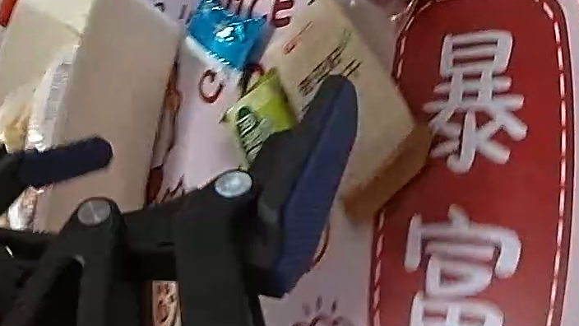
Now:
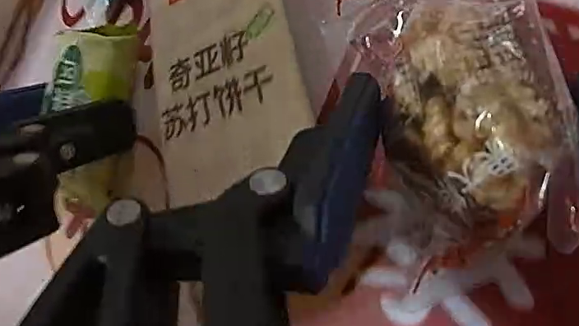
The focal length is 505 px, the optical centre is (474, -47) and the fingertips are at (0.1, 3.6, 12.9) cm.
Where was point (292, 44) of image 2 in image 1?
[366, 44]
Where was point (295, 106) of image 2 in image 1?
[379, 74]
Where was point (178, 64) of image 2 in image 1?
[303, 81]
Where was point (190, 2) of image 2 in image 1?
[300, 47]
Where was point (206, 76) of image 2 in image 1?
[323, 78]
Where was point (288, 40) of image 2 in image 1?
[363, 43]
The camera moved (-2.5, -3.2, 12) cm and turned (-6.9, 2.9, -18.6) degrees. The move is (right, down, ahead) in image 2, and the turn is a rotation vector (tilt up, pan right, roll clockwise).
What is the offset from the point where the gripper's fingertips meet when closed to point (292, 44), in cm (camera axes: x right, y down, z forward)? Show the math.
Same point in image 1: (366, 44)
Lens distortion: noticeable, but triangulation still works here
Without the rotation = (366, 44) rotated by (6.9, -2.9, 18.6) degrees = (327, -59)
Shift in y = -59 - 44 = -103 px
Pixels from centre = -59 - (-47) = -12 px
Depth = (focal length * move down - pixels from centre * move ahead) / shift = (505 * (-3.2) - (-12) * 12) / (-103) = (-1616 - (-144)) / (-103) = -1472 / (-103) = 14.3 cm
Right of the camera ~ -5.5 cm
Down from the camera ~ 2.8 cm
Offset = (right, down, depth) - fingertips = (-5.5, 2.8, 14.3) - (0.1, 3.6, 12.9) = (-5.6, -0.8, 1.4) cm
Between the fingers? no
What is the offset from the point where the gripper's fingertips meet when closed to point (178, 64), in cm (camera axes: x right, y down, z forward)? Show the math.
Same point in image 1: (303, 81)
Lens distortion: too large to triangulate
Estimated depth ~ 13.8 cm
Right of the camera ~ -9.5 cm
Down from the camera ~ 3.5 cm
Offset = (right, down, depth) - fingertips = (-9.5, 3.5, 13.8) - (0.1, 3.6, 12.9) = (-9.6, -0.1, 0.9) cm
Between the fingers? no
